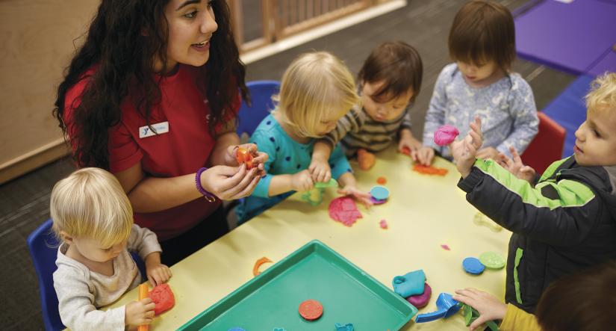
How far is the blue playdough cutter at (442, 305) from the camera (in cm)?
106.5
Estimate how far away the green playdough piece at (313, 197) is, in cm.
139.0
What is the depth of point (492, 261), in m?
1.20
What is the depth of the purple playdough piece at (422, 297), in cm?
109.2
